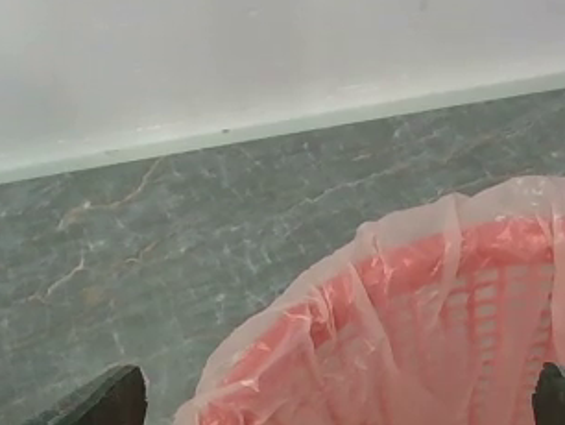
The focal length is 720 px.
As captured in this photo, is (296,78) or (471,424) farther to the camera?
(296,78)

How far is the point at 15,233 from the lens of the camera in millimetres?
618

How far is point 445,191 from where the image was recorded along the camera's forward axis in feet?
1.864

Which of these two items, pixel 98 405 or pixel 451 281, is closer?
pixel 98 405

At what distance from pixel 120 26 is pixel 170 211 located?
0.149 meters

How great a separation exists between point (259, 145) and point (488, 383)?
0.381 metres

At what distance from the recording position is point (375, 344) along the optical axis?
10.12 inches

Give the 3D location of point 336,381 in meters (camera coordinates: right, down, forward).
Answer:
(0.020, 0.061, 0.257)

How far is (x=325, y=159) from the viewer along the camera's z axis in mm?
613

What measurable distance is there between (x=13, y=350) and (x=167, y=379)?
12.5 centimetres

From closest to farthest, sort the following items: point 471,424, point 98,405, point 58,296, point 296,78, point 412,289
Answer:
point 98,405 → point 412,289 → point 471,424 → point 58,296 → point 296,78

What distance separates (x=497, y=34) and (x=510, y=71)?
0.042 m

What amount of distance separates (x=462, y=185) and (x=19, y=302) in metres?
0.356

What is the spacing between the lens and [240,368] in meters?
0.236

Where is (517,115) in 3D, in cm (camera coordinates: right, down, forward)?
(20.0, -8.2, 60.9)

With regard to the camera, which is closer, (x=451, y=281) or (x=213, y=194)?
(x=451, y=281)

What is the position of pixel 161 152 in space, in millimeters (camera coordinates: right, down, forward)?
(-104, -51, 653)

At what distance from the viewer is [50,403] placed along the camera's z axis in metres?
0.504

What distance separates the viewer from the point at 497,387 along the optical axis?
298 millimetres

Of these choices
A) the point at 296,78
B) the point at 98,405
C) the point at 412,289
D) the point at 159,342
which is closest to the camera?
the point at 98,405

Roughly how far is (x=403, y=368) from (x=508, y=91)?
42.5 centimetres

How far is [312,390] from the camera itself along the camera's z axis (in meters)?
0.252

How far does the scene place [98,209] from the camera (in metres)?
0.619
